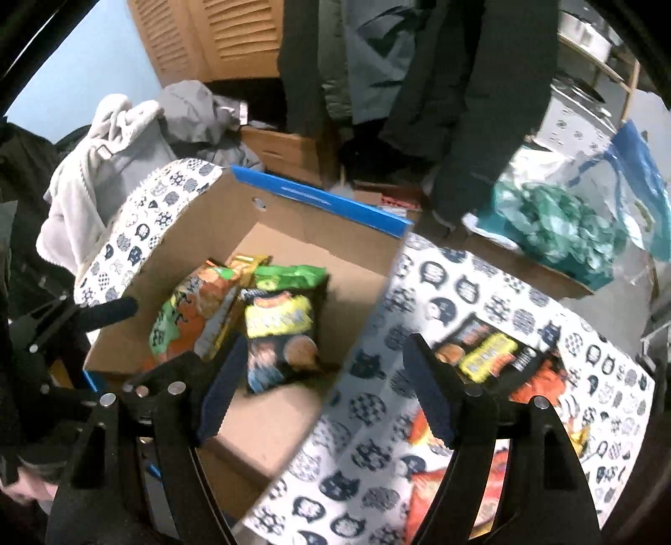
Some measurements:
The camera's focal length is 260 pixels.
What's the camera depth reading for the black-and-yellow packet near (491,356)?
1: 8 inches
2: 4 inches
1
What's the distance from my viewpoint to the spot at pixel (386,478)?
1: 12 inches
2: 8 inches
2
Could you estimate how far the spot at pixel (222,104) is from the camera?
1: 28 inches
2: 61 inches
1
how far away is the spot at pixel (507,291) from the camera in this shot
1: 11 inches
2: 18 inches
1
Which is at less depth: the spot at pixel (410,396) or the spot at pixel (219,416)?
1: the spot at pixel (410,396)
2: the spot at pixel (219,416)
2
